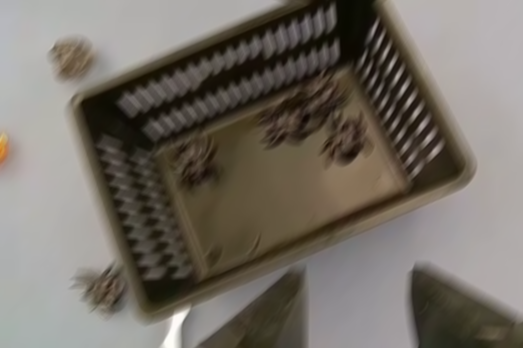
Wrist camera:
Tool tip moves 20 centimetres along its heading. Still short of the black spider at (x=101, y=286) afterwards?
no
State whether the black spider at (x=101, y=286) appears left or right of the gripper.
left
